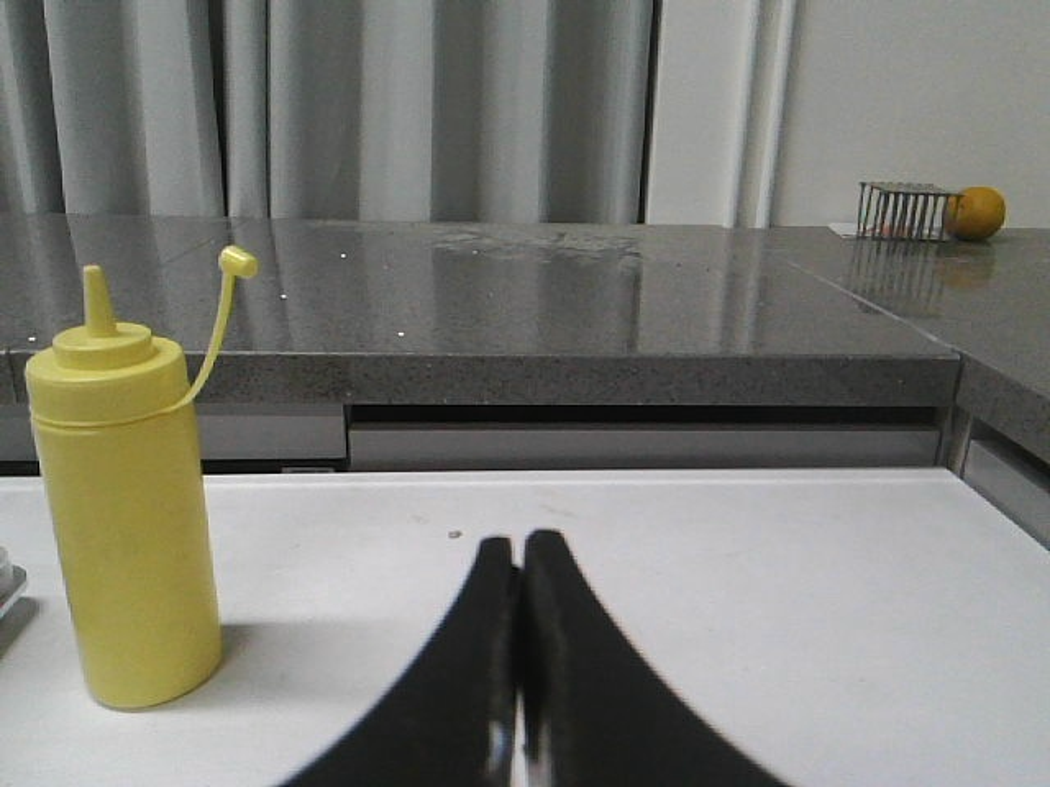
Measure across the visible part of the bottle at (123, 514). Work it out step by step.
Actual size ≈ 17.3 cm
Endpoints: (106, 703), (141, 324)
Size in pixels = sqrt((141 - 106)^2 + (703 - 324)^2) = 381 px
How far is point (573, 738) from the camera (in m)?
0.067
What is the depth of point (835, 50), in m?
1.140
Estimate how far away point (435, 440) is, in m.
0.611
